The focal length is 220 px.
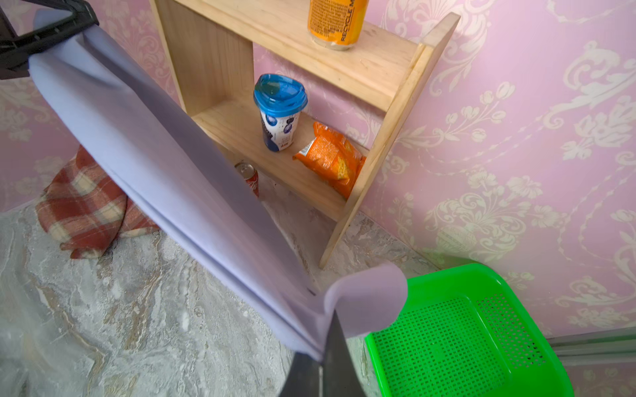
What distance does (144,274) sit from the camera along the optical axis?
0.48m

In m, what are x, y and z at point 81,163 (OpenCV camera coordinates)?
(-0.535, -0.065, 0.504)

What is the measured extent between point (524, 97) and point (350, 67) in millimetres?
303

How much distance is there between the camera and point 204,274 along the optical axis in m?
0.50

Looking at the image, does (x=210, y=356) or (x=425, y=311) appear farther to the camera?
(x=425, y=311)

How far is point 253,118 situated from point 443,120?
40.8 centimetres

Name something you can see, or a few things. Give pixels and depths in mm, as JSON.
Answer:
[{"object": "green basket", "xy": [464, 343], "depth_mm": 527}]

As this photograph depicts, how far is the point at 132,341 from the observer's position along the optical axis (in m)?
0.41

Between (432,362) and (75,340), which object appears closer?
(75,340)

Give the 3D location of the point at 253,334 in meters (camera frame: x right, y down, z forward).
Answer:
(-0.132, 0.266, 0.456)

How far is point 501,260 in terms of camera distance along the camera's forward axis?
521 mm

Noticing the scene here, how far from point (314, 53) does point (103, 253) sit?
0.57 metres

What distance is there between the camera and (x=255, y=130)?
500mm

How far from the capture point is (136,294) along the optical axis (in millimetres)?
457

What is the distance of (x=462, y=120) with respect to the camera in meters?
0.42

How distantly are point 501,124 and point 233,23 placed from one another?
0.45m

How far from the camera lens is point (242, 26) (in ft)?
0.93

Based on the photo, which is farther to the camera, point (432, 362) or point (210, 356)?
point (432, 362)
